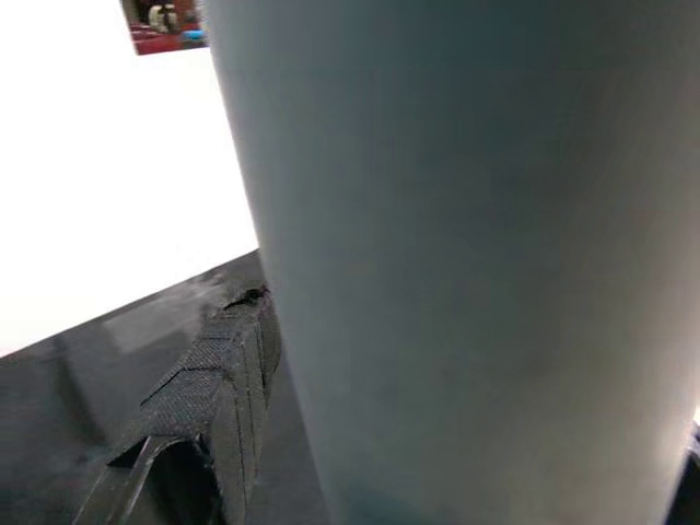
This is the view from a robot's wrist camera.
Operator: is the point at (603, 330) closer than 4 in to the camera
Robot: yep
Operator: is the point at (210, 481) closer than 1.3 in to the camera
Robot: nope
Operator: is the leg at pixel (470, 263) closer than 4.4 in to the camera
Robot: yep
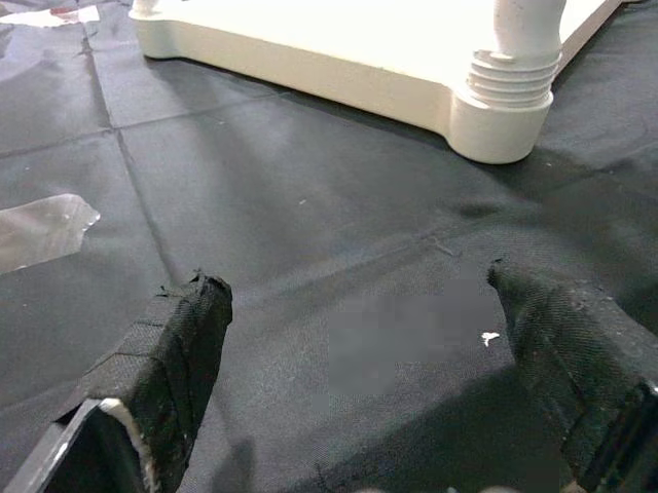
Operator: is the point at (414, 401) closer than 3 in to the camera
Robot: nope
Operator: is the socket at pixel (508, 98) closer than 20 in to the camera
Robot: yep
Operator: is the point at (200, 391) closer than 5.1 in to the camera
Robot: yep
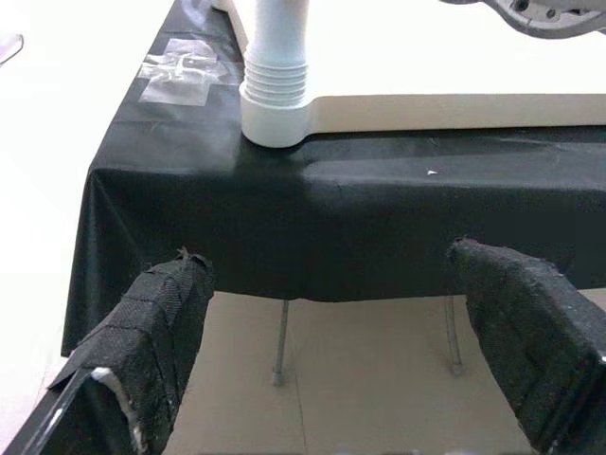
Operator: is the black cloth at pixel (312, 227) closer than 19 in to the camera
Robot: yep
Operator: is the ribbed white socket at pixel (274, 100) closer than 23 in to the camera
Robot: yep
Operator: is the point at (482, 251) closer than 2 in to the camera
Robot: nope
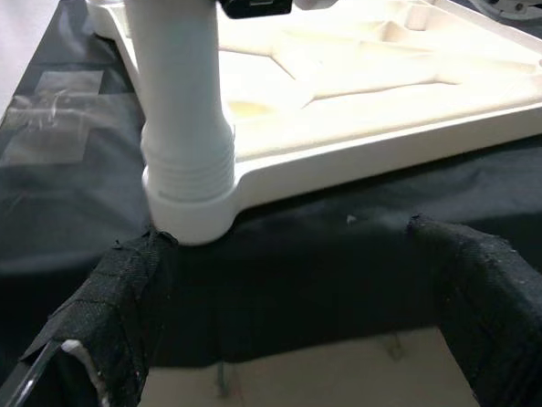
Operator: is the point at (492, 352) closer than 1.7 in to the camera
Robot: nope
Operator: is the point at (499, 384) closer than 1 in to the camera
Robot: nope
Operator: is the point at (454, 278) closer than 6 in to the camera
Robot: yep
